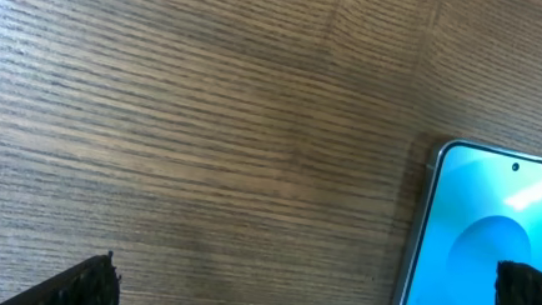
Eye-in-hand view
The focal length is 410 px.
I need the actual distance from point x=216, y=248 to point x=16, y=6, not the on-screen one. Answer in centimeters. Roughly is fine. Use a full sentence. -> A straight line from point x=216, y=248 to point x=16, y=6 would be 9cm long.
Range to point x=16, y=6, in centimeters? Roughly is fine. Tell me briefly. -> From the viewpoint of this photo, point x=16, y=6 is 12cm away.
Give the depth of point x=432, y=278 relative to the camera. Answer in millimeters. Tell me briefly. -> The camera sees point x=432, y=278 at a depth of 152mm.
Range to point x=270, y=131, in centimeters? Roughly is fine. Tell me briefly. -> Point x=270, y=131 appears at a camera distance of 14cm.
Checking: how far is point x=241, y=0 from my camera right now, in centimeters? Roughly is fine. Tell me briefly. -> Point x=241, y=0 lies at roughly 13cm from the camera.
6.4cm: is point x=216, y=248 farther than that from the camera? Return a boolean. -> True
